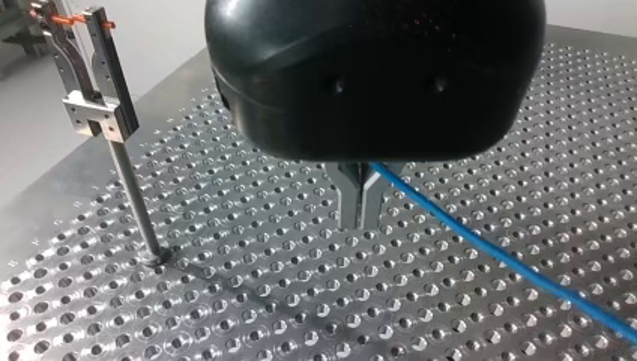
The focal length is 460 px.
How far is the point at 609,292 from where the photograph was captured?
0.299 metres

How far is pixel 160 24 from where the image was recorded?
1456 mm

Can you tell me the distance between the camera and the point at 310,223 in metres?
0.338

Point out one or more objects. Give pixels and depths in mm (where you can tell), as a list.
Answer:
- metal clip [93, 113]: 225 mm
- blue cable [487, 248]

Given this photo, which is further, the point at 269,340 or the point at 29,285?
the point at 29,285

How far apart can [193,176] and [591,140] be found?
14.16 inches

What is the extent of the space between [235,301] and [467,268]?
156 millimetres

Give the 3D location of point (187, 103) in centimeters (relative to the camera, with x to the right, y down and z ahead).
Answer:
(-13.4, -8.7, 45.5)

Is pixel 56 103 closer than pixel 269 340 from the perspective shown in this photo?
No

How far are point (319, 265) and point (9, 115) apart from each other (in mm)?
1769

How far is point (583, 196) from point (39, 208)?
0.421 metres

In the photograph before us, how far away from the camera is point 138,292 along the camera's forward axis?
29.2 cm

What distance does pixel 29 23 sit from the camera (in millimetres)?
1845

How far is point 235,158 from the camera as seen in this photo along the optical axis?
391mm

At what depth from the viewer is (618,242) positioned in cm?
33.1

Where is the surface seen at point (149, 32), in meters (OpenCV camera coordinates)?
(-0.560, -0.513, 1.488)

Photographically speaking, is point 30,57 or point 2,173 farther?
point 30,57

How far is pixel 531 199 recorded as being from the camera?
1.191 feet
